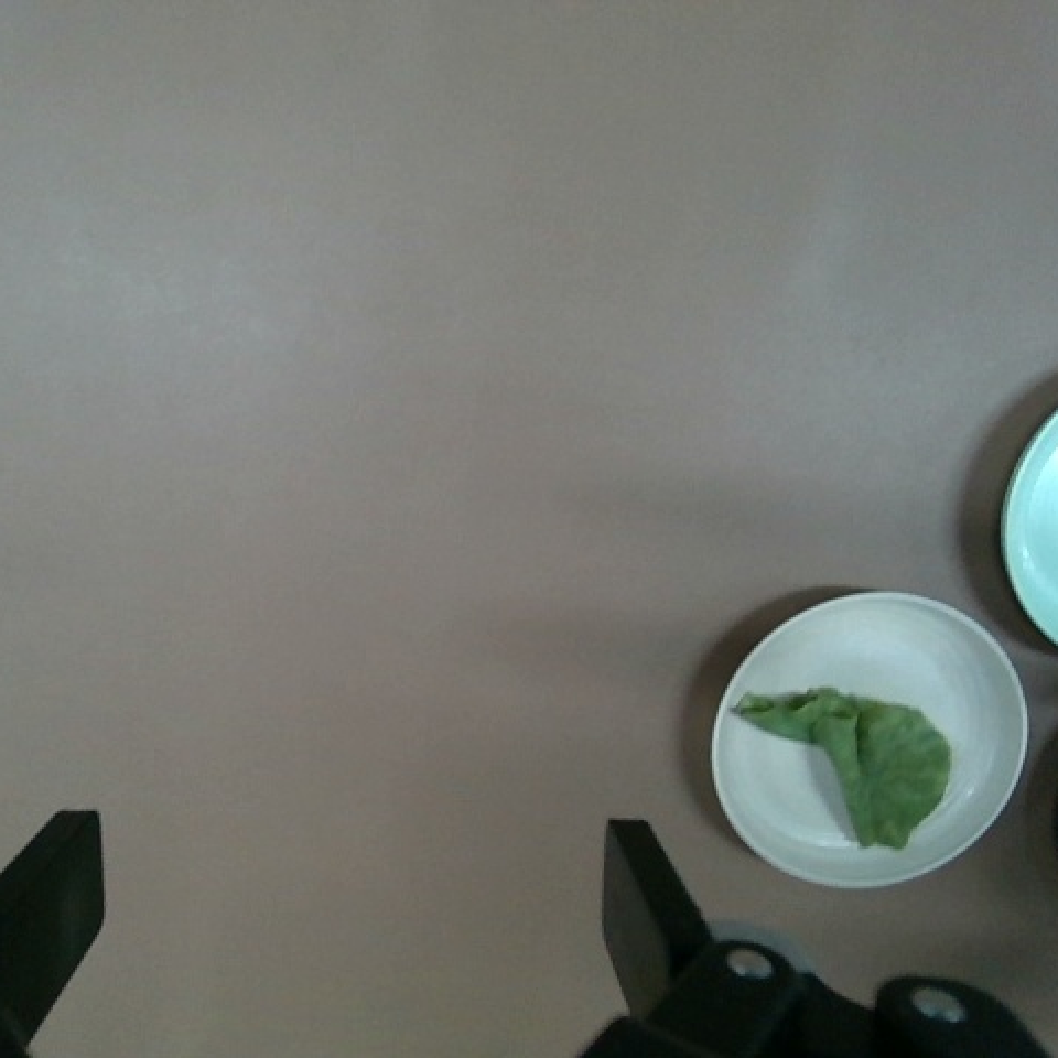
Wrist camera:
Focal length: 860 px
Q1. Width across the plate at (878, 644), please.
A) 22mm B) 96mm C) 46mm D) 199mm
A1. D

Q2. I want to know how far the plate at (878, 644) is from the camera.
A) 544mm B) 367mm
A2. A

